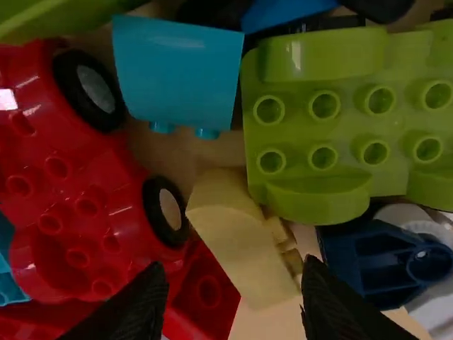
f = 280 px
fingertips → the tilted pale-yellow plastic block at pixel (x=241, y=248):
12 mm.
